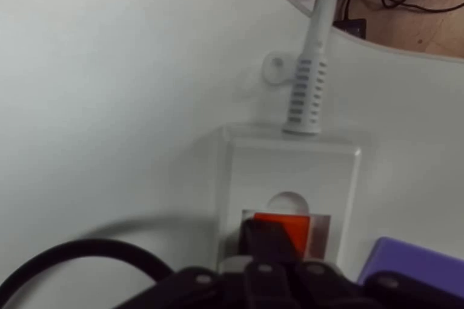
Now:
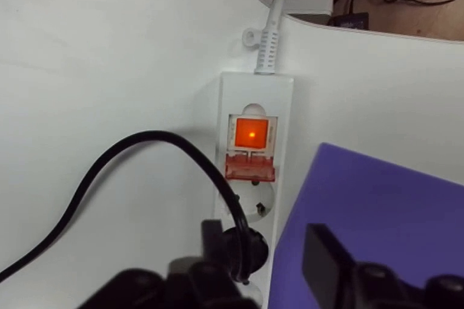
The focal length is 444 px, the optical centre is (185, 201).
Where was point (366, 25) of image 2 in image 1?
[363, 33]
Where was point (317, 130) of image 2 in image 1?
[376, 217]
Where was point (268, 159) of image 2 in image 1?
hidden
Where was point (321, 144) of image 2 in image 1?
[380, 240]
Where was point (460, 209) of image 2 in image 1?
out of view
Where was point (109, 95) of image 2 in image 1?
[33, 156]
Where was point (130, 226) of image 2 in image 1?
out of view
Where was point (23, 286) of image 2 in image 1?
out of view
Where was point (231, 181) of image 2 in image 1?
out of view
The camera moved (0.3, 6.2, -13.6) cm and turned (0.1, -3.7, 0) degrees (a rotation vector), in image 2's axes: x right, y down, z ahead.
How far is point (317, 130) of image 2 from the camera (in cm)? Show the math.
Same point in image 1: (376, 217)
Lens distortion: small
Without the rotation = (376, 217) rotated by (-0.1, 3.7, 0) degrees = (411, 218)
Shift in x = 411 - 317 = 94 px
Pixels from centre = 411 - 185 = 226 px
Depth = (focal length · move right - pixels from centre · move ahead) / shift = (444 · 0.3 - 226 · (-13.6)) / 94 = (133.2 - (-3073.6)) / 94 = 3206.8 / 94 = 34.1 cm
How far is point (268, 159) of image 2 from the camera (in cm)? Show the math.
Same point in image 1: hidden, so can't triangulate
Estimated depth ≈ 30.7 cm
